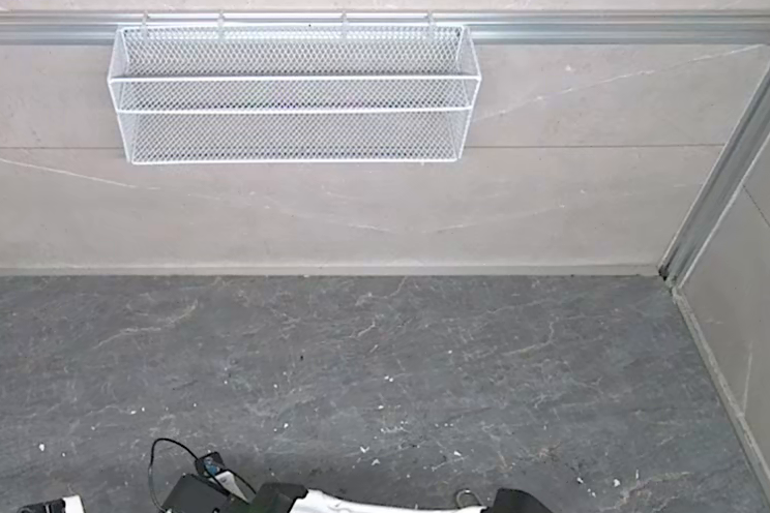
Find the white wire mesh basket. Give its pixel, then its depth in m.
(184, 104), 1.023 m
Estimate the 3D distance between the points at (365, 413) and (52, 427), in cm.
43.7
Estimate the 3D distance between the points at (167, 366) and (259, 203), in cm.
29.0
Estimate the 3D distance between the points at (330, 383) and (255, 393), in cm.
11.1
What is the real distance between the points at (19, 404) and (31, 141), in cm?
37.6
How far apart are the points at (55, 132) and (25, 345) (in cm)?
31.9
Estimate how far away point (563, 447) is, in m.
1.029
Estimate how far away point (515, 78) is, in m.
1.001
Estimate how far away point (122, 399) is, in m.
1.070
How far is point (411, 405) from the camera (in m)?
1.072
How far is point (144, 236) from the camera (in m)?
1.218
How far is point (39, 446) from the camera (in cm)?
102.3
